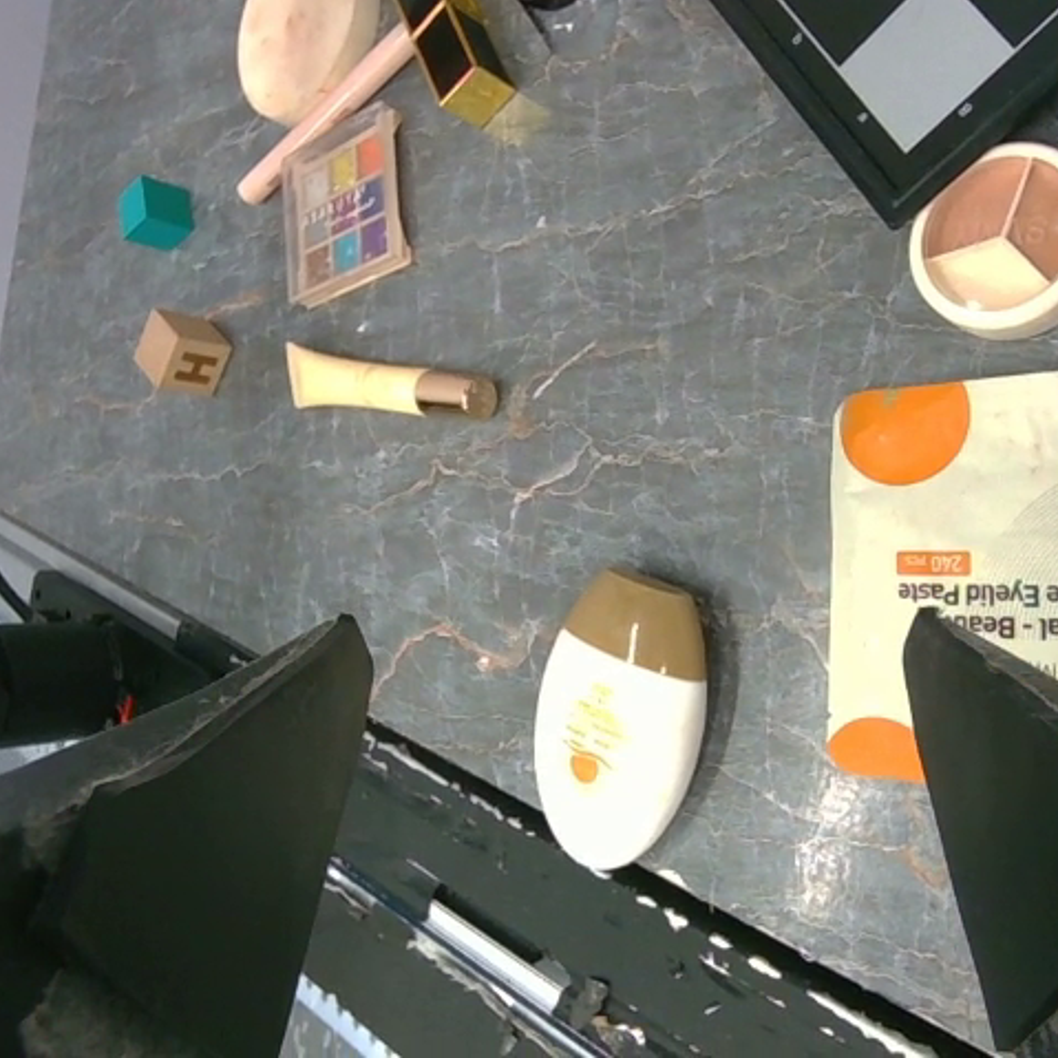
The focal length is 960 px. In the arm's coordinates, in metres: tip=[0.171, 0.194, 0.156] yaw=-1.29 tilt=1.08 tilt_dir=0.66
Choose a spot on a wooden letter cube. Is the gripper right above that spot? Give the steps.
Wooden letter cube: pixel (184, 350)
Spot straight below the gripper: (935, 623)
Offset right in the image ≈ -0.352 m
Offset up in the image ≈ 0.126 m
Image right, in the arm's axes = (cos(yaw), sin(yaw)) = (cos(-1.29), sin(-1.29)) = (0.277, -0.961)
Image up, in the arm's axes = (-sin(yaw), cos(yaw)) = (0.961, 0.277)
Move = offset right × image right + offset up × image up = -0.352 × (0.277, -0.961) + 0.126 × (0.961, 0.277) = (0.024, 0.373) m
Target = tip + move = (0.171, 0.194) + (0.024, 0.373) = (0.195, 0.567) m
Length of the move = √(0.024² + 0.373²) = 0.374 m
Lined up (within 0.02 m)? 0.374 ≥ 0.02, so no
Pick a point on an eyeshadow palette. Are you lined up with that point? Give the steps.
Eyeshadow palette: pixel (347, 246)
Spot straight below the gripper: (935, 623)
Offset right in the image ≈ -0.252 m
Offset up in the image ≈ 0.161 m
Image right, in the arm's axes = (cos(yaw), sin(yaw)) = (cos(-1.29), sin(-1.29)) = (0.277, -0.961)
Image up, in the arm's axes = (-sin(yaw), cos(yaw)) = (0.961, 0.277)
Move = offset right × image right + offset up × image up = -0.252 × (0.277, -0.961) + 0.161 × (0.961, 0.277) = (0.085, 0.287) m
Target = tip + move = (0.171, 0.194) + (0.085, 0.287) = (0.256, 0.481) m
Length of the move = √(0.085² + 0.287²) = 0.299 m
Lined up (within 0.02 m)? 0.299 ≥ 0.02, so no
